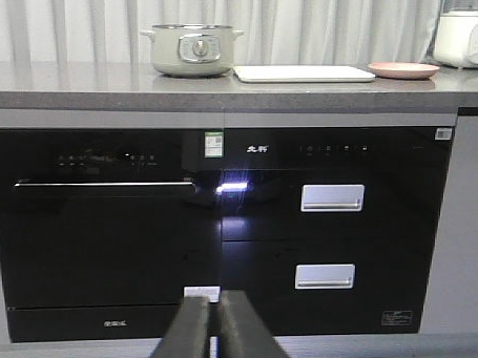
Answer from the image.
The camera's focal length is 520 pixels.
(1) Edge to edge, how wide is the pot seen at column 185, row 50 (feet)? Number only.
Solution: 0.4
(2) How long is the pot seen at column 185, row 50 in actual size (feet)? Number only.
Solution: 0.8
